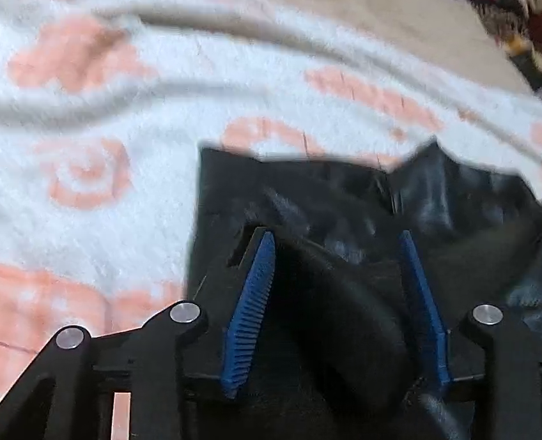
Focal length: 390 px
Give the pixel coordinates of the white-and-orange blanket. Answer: (17, 135)
